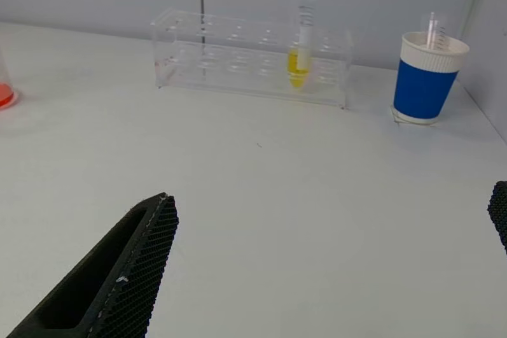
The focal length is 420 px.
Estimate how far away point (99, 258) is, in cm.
9.7
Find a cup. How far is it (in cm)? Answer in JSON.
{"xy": [429, 65], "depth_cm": 46.0}
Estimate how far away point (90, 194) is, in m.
0.34
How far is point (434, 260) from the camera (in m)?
0.32
